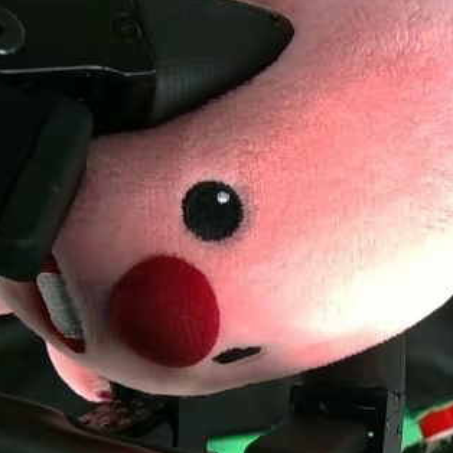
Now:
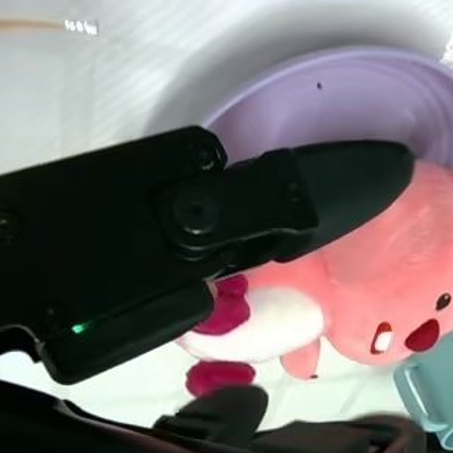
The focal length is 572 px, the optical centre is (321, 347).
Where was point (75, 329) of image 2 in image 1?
moved
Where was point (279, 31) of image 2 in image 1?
out of view
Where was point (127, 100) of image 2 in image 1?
out of view
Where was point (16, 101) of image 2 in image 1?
out of view
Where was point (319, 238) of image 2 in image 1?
on the gripper
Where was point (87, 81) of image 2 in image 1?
out of view
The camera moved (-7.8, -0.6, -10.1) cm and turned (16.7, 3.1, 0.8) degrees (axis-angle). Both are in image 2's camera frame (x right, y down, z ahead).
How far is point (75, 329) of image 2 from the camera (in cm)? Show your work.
Match in image 1: it moved, so can't triangulate
Estimated depth ≈ 7.6 cm
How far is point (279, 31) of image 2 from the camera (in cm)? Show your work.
Match in image 1: out of view, so can't triangulate
Estimated depth ≈ 25.2 cm
